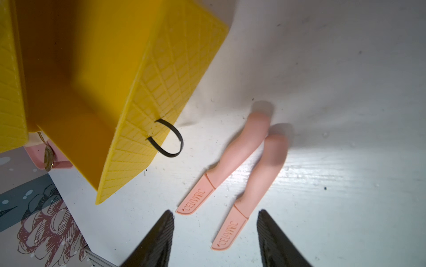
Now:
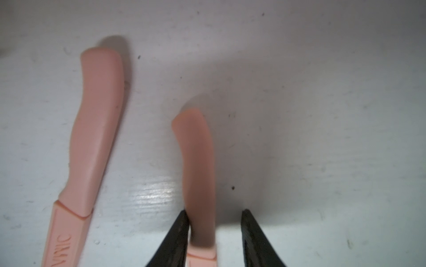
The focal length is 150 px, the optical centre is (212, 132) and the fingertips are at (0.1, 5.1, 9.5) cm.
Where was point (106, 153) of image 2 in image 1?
[242, 161]
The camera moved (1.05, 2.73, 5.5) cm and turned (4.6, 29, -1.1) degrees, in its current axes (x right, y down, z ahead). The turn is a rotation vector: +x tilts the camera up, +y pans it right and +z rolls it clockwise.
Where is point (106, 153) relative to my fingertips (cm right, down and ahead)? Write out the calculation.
Same point in image 1: (242, 161)
Lens distortion: small
With the camera's turn undone = (242, 161) rotated by (-4.6, -29, 1.1) degrees = (163, 175)
Parallax in x = 163 - 106 = 57 px
Pixels from centre = 163 - 212 = -49 px
Depth = (focal length * move right - pixels from centre * move ahead) / parallax = (150 * 1.05 - (-49) * 5.5) / 57 = (157.5 - (-269.5)) / 57 = 427 / 57 = 7.5 cm
Right of the camera = (x - centre x) * depth / focal length = (106 - 212) * 7.5 / 150 = -5.3 cm
Down from the camera = (y - centre y) * depth / focal length = (153 - 132) * 7.5 / 150 = 1.1 cm
From the fingertips = (right, down, depth) - fingertips = (-5.3, 1.1, 7.5) - (0.1, 5.1, 9.5) = (-5.4, -4.0, -2.0) cm
Between the fingers? no
